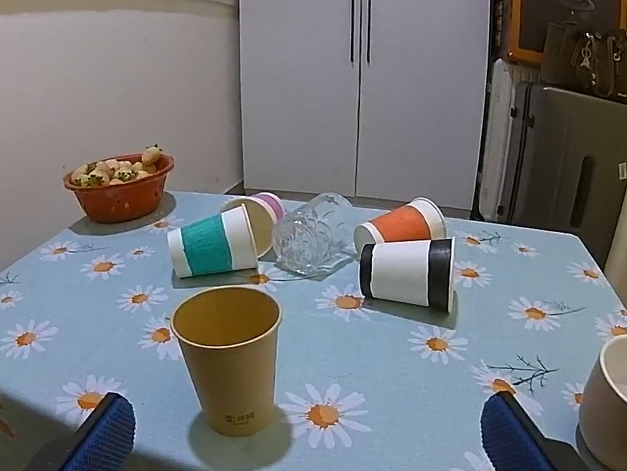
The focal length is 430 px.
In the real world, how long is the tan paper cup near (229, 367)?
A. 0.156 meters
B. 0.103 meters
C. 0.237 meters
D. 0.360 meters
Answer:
B
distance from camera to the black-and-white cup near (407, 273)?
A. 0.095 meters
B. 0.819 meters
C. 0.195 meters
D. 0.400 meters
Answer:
D
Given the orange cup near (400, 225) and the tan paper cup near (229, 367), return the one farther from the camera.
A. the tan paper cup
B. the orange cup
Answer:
B
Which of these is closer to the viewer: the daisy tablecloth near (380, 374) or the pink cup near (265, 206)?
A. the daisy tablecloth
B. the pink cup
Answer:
A
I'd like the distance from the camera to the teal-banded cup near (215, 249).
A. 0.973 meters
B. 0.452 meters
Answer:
B
